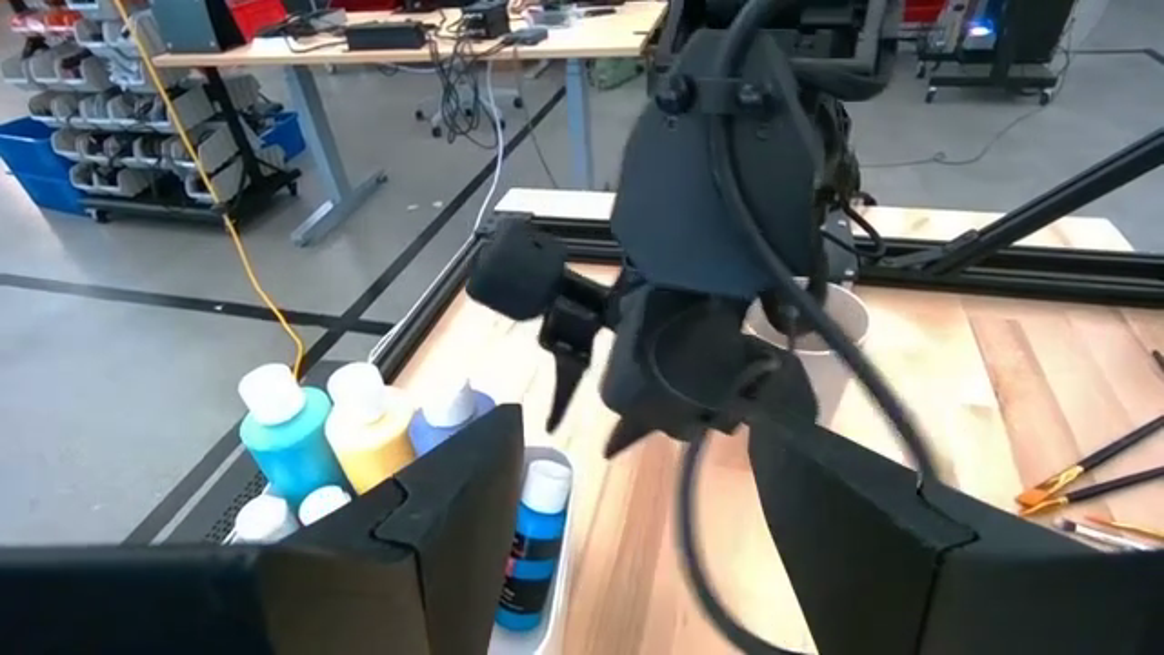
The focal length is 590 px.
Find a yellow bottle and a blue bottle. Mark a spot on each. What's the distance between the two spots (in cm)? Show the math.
Yellow bottle: pixel (366, 428), depth ≈ 31.4 cm
Blue bottle: pixel (280, 430), depth ≈ 31.9 cm
Gap in the image plane ≈ 4.9 cm
Depth gap = 31.9 - 31.4 = 0.5 cm
Total distance = √(gap in the image plane² + depth gap²) = √(4.9² + 0.5²) = 4.9 cm
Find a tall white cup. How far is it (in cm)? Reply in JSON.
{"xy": [826, 373], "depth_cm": 37.3}
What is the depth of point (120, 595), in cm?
3.5
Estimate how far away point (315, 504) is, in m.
0.325
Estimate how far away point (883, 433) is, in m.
0.462
